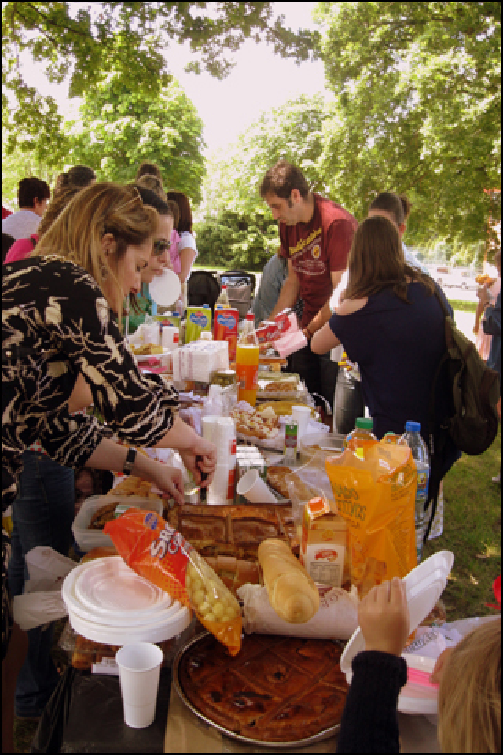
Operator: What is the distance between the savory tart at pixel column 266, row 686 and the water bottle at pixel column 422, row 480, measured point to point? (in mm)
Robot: 634
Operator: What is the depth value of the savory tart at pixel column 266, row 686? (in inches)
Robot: 43.2
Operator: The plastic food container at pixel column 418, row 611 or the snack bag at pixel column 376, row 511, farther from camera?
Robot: snack bag
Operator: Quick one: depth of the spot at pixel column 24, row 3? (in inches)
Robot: 48.9
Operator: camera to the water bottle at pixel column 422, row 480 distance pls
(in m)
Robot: 1.556
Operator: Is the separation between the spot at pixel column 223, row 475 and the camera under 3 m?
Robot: yes
